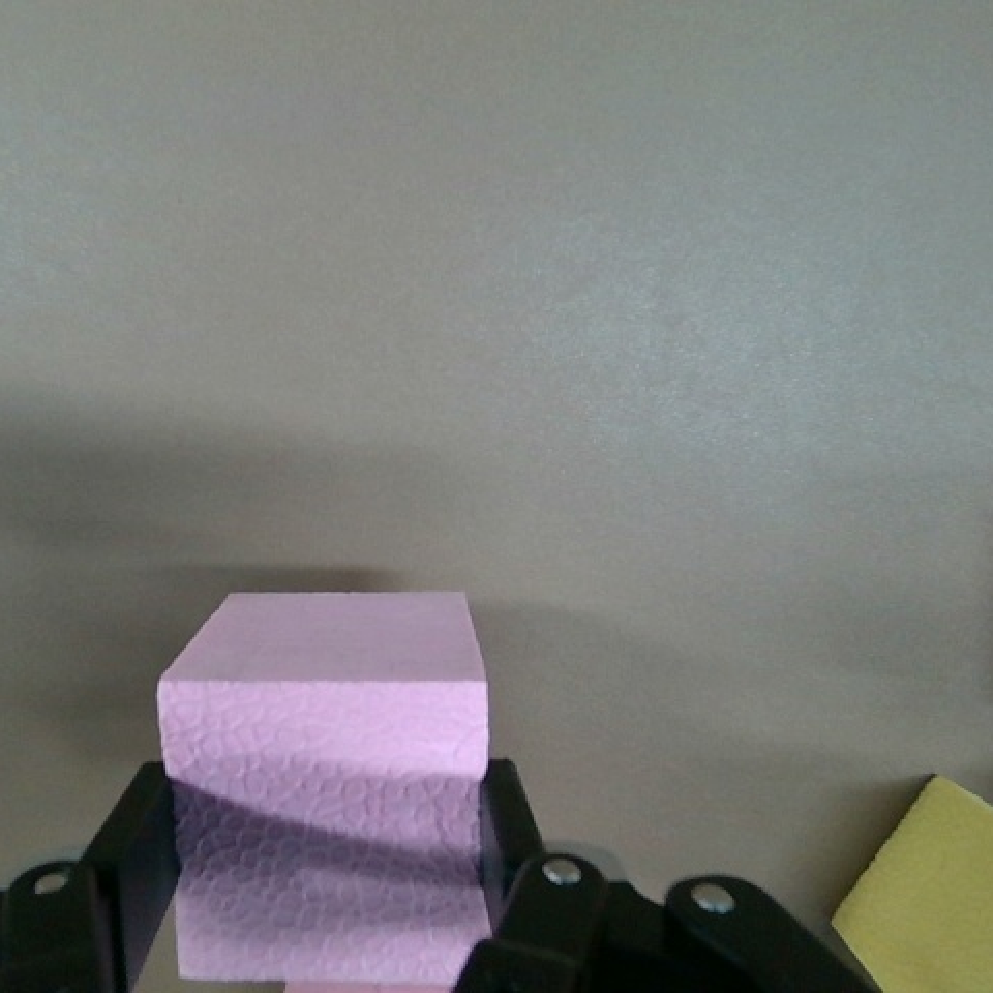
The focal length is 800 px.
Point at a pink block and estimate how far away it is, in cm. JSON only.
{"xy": [323, 714], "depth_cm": 14.2}
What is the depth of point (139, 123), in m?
0.234
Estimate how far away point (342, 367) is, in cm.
24.0
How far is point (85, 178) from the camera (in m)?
0.237
